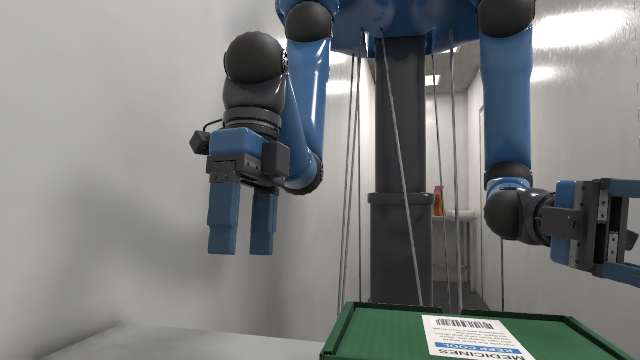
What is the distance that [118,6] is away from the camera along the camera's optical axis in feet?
1.838

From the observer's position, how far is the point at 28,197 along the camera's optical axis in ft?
1.401

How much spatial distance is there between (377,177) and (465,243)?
427.0 centimetres

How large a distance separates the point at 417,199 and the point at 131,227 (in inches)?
25.71

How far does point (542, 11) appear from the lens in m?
2.182

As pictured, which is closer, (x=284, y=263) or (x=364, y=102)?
(x=284, y=263)

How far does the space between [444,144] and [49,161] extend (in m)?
4.995

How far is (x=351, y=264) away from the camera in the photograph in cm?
281.1

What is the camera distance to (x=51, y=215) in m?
0.454

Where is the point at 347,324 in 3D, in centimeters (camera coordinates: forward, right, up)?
(36.9, 2.8, -14.5)

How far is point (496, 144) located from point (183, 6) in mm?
701

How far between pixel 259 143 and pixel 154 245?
0.351 meters

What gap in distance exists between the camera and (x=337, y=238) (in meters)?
2.265

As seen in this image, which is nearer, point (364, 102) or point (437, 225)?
point (364, 102)

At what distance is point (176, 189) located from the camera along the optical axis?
69.9 centimetres

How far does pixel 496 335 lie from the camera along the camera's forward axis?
0.328 metres

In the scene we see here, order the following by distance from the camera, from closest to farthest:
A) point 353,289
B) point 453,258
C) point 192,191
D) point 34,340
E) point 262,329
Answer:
1. point 34,340
2. point 192,191
3. point 262,329
4. point 353,289
5. point 453,258

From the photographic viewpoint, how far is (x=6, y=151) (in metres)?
0.404

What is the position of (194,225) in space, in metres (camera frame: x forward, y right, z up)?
(0.757, -0.258, -0.094)

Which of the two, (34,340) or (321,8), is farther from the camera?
(321,8)

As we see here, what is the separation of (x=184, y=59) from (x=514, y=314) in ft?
2.273

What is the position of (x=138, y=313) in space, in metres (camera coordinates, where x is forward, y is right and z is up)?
(0.600, -0.296, -0.217)

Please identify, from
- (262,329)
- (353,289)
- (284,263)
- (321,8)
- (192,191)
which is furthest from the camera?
(353,289)
